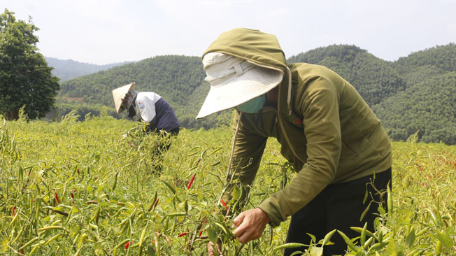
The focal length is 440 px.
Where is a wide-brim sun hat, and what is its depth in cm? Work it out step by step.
Position in the image: (234, 82)
Edge pixels: (210, 88), (280, 71)
Apparent span = √((280 − 210)² + (88 − 71)²) = 72 px
Actual span ≈ 27.7 cm
Distance from the camera = focal length × actual span ÷ apparent span = 440 × 27.7 ÷ 72 = 169.3 cm
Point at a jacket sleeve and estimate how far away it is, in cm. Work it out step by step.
Position in the image: (316, 149)
Edge pixels: (280, 223), (331, 83)
Apparent span = √((331 − 280)² + (223 − 83)²) = 149 px
Actual span ≈ 56.3 cm
Distance from the camera = focal length × actual span ÷ apparent span = 440 × 56.3 ÷ 149 = 166.3 cm
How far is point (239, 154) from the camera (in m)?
2.005
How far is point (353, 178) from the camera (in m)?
1.864
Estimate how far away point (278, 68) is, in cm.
165.6
